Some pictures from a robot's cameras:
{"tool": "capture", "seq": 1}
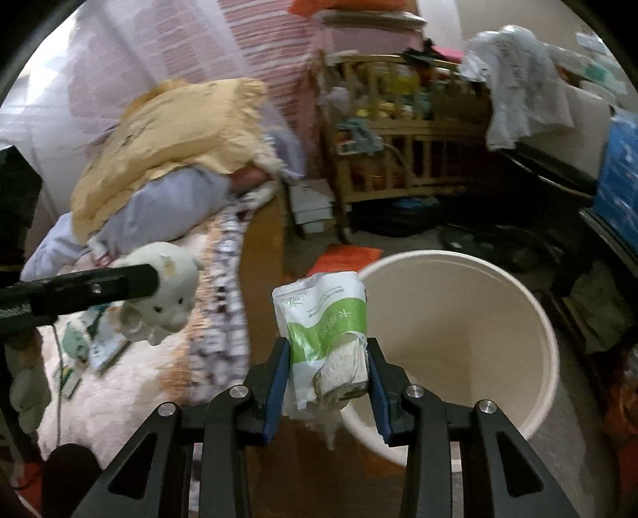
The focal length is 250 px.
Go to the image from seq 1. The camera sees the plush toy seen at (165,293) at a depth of 5.3 inches.
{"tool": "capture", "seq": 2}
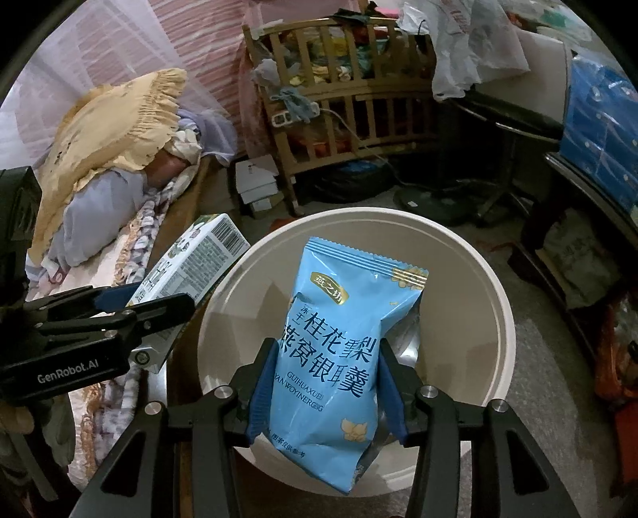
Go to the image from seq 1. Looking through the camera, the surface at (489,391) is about 11.4 inches away.
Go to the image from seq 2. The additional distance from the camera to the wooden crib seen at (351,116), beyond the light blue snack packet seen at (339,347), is 27.0 inches.
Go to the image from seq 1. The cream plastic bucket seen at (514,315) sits 9.6 inches from the camera.
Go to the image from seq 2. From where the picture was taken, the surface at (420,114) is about 32.3 inches away.
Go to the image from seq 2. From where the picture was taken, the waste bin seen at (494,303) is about 6.7 inches away.
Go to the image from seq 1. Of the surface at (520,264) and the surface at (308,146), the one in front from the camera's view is the surface at (520,264).
